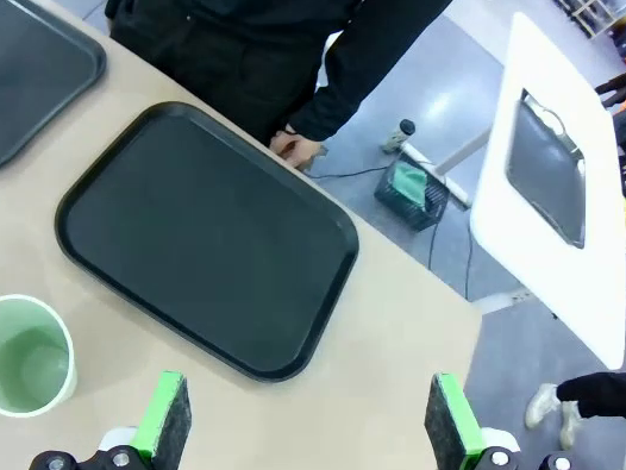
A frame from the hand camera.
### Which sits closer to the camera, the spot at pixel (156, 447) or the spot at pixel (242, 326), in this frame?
The spot at pixel (156, 447).

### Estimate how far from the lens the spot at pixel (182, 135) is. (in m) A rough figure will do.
0.5 meters.

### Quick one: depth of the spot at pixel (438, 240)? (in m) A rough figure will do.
1.9 meters.

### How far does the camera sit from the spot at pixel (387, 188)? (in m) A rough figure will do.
1.8 meters.

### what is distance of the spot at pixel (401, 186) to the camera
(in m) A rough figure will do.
1.8 meters.

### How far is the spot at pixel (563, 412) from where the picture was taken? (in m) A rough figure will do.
1.8 meters.

